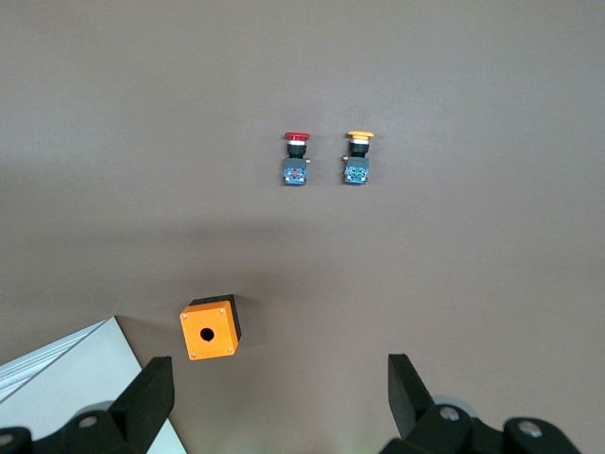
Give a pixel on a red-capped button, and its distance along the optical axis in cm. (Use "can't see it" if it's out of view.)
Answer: x=295, y=155, 54.7 centimetres
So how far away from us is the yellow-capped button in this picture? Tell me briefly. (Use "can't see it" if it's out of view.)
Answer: Along the camera's viewing axis, the yellow-capped button is 54.6 centimetres out.
